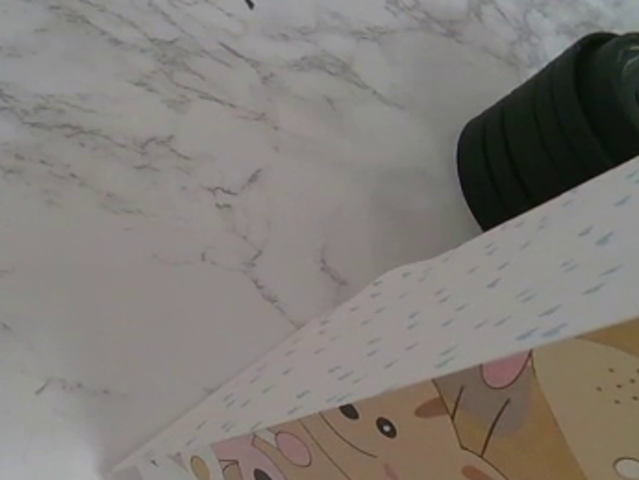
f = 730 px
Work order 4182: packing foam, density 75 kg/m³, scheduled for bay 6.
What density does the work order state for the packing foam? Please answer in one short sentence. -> The work order states a density of 75 kg/m³.
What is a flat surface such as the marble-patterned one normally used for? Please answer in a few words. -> Placing objects on
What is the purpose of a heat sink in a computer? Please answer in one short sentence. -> A heat sink draws heat away from components such as the processor.
Tell me how far into the scene the black cylinder @ (x=582, y=123) sits, measured from the camera. -> Approx. 322mm
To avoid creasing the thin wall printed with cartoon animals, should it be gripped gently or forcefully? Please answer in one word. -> Gently
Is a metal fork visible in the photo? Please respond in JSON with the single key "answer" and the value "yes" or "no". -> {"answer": "no"}
